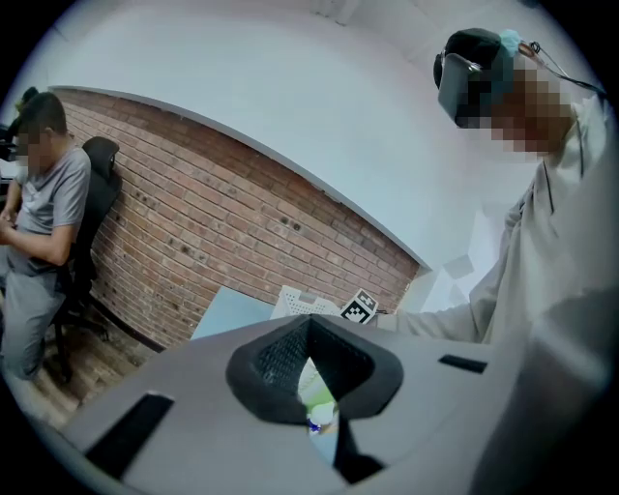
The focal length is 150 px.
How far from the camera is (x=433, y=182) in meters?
0.820

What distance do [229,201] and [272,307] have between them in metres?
0.585

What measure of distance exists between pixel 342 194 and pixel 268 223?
380mm

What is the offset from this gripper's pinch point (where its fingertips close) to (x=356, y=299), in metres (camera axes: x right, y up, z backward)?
(0.100, -0.076, -0.208)

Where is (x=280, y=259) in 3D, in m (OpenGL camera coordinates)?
(-0.153, -0.081, -0.740)

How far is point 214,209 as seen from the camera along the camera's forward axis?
61.3 cm

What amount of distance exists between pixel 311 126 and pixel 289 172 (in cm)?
24.2

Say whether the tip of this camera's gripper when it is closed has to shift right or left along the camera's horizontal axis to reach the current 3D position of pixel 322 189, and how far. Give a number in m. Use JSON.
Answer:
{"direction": "right", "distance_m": 0.060}

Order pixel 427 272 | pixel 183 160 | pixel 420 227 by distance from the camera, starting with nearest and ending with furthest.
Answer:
pixel 183 160 < pixel 420 227 < pixel 427 272

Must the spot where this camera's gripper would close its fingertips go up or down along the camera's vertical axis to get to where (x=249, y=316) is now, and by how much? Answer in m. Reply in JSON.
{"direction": "down", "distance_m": 0.267}

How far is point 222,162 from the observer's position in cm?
58.7

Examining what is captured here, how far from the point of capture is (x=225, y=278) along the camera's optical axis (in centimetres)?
67.3

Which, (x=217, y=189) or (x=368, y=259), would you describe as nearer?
(x=217, y=189)

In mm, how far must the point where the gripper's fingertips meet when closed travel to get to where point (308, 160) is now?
612

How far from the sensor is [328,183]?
60.8 centimetres

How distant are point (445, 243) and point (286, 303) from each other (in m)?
1.268

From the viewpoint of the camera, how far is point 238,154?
59.9 cm

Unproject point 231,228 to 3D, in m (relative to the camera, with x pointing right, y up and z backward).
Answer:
(-0.375, 0.073, -0.650)

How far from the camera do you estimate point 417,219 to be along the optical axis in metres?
0.805

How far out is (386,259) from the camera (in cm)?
94.7

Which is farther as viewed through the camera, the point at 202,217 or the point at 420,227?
the point at 420,227

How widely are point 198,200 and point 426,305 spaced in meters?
1.614

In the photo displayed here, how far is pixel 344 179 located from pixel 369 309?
552 mm

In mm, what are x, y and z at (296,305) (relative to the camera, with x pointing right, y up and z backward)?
(-54, -253, -563)

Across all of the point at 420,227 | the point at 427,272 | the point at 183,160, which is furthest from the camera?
the point at 427,272

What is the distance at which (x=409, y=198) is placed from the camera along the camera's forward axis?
0.759 meters
